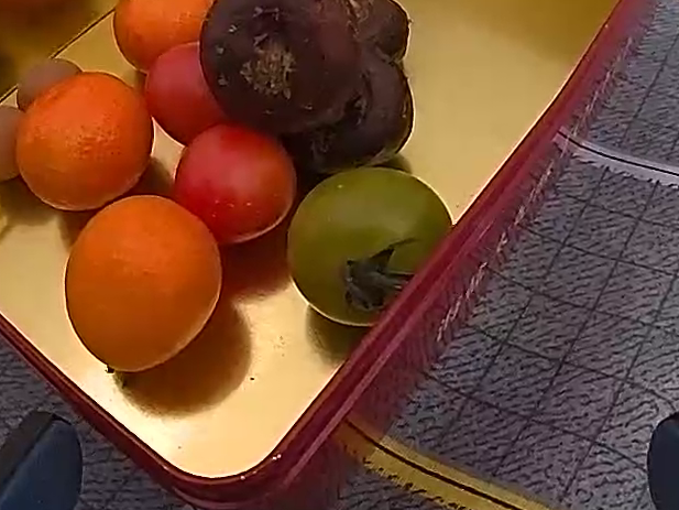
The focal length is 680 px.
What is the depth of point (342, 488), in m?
0.14
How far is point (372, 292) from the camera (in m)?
0.14
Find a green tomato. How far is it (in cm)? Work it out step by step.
Pixel: (370, 242)
Opposite edges: (306, 301), (411, 175)
Apparent span = sqrt((411 - 306)^2 + (301 - 175)^2) = 164 px
Real span ≈ 3.7 cm
Depth = focal length * real span / apparent span = 680 * 3.7 / 164 = 15.3 cm
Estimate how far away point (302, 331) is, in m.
0.17
